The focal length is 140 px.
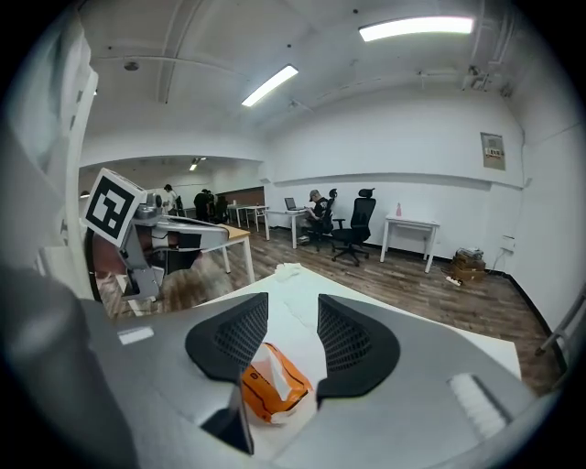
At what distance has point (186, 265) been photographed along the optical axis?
19.5cm

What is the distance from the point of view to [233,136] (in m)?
2.78

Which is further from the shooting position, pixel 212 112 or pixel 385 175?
pixel 212 112

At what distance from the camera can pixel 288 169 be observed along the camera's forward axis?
129.62 inches

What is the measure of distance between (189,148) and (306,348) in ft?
11.21

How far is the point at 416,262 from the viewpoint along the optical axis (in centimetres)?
170.2

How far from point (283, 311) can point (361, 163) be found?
256.8 centimetres

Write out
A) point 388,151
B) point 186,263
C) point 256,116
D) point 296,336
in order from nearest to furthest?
point 186,263
point 296,336
point 388,151
point 256,116

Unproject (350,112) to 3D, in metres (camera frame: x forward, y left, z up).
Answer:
(1.961, -1.053, 2.118)

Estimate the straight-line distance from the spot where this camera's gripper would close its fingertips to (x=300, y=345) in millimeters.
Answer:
276

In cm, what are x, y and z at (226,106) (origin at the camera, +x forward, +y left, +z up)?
(219.8, 139.6, 259.4)

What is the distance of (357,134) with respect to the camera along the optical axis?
79.64 inches

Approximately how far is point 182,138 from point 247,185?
265.3cm

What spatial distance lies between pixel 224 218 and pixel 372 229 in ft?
13.11

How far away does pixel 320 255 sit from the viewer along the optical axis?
2.31 m

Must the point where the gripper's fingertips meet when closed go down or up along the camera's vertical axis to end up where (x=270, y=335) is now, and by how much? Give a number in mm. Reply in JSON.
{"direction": "down", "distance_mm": 219}

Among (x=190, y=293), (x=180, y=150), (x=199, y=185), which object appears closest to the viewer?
(x=190, y=293)

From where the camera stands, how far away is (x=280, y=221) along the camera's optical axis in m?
4.05

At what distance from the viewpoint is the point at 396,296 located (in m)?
1.19

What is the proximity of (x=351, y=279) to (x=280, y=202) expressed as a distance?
9.284 ft

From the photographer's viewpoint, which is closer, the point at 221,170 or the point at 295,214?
the point at 295,214

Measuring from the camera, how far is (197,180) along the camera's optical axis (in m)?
4.74

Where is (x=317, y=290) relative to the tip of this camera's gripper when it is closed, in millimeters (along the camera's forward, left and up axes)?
(349, -94, -165)

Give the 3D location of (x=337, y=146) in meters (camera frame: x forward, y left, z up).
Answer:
(2.338, -0.859, 1.573)

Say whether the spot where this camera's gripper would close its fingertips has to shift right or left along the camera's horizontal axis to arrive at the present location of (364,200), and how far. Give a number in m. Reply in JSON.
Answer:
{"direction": "right", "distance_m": 1.139}

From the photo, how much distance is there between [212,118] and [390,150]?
3534 millimetres

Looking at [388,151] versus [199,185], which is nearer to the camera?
[388,151]
